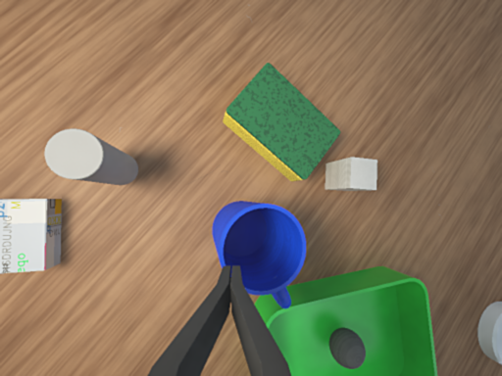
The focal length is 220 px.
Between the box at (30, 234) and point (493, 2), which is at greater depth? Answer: Point (493, 2) sits farther back.
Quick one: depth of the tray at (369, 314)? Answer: It's 29.0 cm away.
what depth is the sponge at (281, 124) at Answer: About 23.4 cm from the camera.
